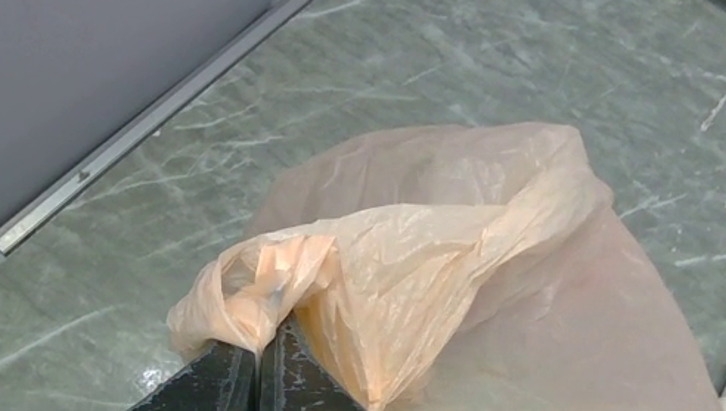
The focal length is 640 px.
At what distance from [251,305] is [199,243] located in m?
0.253

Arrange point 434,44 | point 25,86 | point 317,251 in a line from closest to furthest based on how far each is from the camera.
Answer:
1. point 317,251
2. point 25,86
3. point 434,44

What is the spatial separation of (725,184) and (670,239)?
0.071 metres

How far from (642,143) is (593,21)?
0.112m

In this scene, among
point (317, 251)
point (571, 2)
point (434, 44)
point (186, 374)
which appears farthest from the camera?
point (571, 2)

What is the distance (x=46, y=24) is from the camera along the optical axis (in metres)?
0.310

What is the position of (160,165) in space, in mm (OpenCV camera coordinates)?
(-126, -25, 386)

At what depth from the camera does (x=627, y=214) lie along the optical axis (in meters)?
0.450

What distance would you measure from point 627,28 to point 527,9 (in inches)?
3.26

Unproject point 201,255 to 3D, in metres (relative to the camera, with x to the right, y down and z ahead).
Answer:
(-0.095, 0.030, 0.366)

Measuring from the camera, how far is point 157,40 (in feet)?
1.288

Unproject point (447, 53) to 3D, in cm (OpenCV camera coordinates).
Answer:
(6.0, -11.0, 47.8)

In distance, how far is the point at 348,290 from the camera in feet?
0.501

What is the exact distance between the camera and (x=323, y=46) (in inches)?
17.95

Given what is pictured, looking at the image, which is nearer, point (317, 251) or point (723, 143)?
point (317, 251)

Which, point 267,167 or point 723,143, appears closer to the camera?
point 267,167

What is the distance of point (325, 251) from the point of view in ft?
0.482

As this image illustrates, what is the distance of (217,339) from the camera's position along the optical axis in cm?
11.3

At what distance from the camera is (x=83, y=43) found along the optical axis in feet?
1.119

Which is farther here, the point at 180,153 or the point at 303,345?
the point at 180,153

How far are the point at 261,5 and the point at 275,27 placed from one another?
0.028m

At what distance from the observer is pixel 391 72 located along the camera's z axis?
0.458 meters

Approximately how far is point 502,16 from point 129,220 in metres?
0.319
